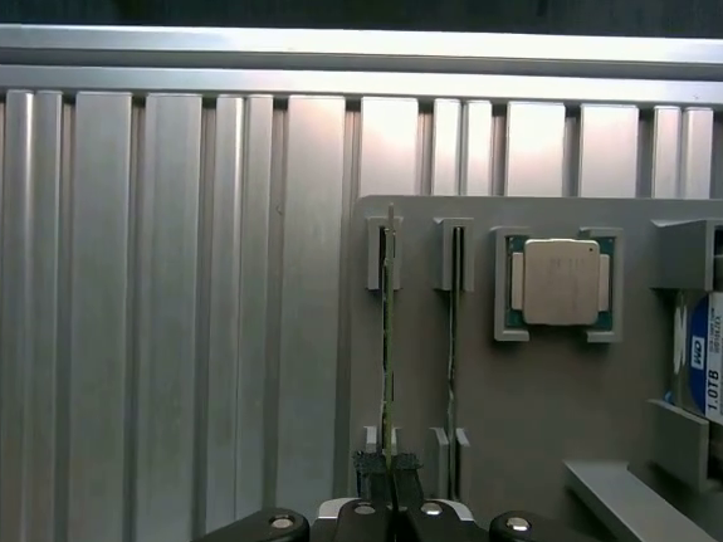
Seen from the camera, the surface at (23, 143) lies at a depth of 0.28 meters.
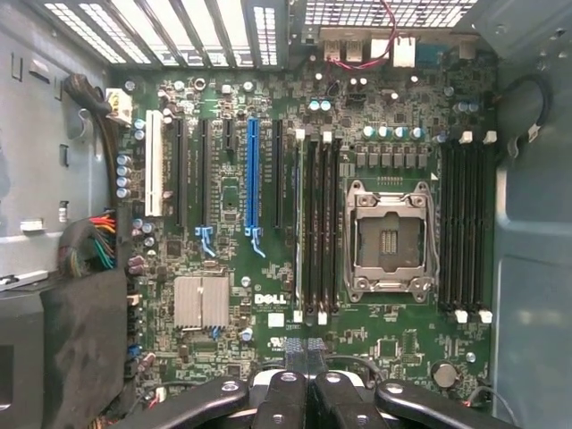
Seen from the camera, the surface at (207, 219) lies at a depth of 0.30 meters.
